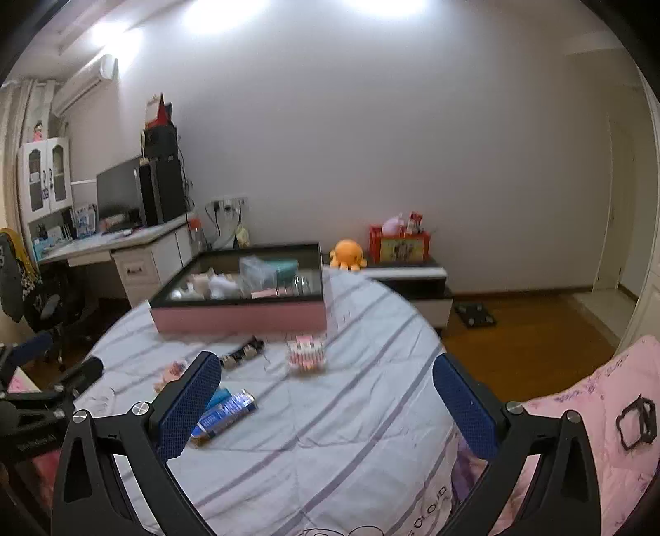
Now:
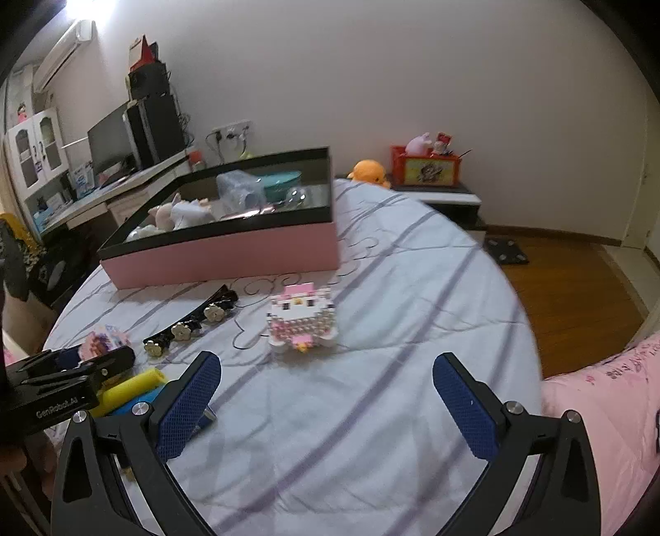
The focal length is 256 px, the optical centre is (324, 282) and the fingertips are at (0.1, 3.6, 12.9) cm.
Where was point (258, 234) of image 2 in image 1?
[273, 306]
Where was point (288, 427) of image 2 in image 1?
[301, 407]
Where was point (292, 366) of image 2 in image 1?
[301, 379]
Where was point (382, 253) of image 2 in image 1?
[352, 320]
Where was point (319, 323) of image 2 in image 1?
[317, 355]
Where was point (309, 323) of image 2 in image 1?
[311, 355]
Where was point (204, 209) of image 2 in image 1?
[234, 284]
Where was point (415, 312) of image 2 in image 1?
[370, 351]
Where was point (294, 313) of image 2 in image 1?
[303, 349]
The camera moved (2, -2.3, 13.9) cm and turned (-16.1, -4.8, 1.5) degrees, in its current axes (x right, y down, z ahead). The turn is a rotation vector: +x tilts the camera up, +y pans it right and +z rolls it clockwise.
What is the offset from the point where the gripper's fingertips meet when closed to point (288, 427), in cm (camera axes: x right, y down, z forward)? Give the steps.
Match in image 1: (301, 407)
Lens distortion: significant, but it mostly cancels in the depth
Corrected for the turn = (301, 407) rotated by (16.1, 4.8, -1.5) degrees = (326, 327)
Disparity in y = 327 - 427 = -100 px
Pixels from centre = 327 - 282 = 45 px
Depth = (focal length * move down - pixels from centre * move ahead) / disparity = (256 * (-2.3) - 45 * 13.9) / (-100) = (-588.8 - 625.5) / (-100) = -1214.3 / (-100) = 12.1 cm
Right of the camera: about -2.0 cm
Down from the camera: about 7.8 cm
From the fingertips = (right, down, depth) - fingertips = (-2.0, 7.8, 12.1) - (0.1, 3.6, 12.9) = (-2.1, 4.2, -0.8) cm
Between the fingers? no
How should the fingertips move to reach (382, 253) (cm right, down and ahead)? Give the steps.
Match in image 1: (352, 320)
Lens distortion: small
Corrected for the turn = (352, 320) rotated by (16.1, 4.8, -1.5) degrees = (374, 247)
Disparity in x = 374 - 382 = -8 px, too small to triangulate
Depth by eye: about 22.6 cm
Right of the camera = (x - centre x) * depth / focal length = (382 - 324) * 22.6 / 256 = 5.1 cm
Down from the camera = (y - centre y) * depth / focal length = (253 - 282) * 22.6 / 256 = -2.6 cm
From the fingertips = (right, down, depth) - fingertips = (5.1, -2.6, 22.6) - (0.1, 3.6, 12.9) = (5.0, -6.2, 9.7) cm
Between the fingers? no
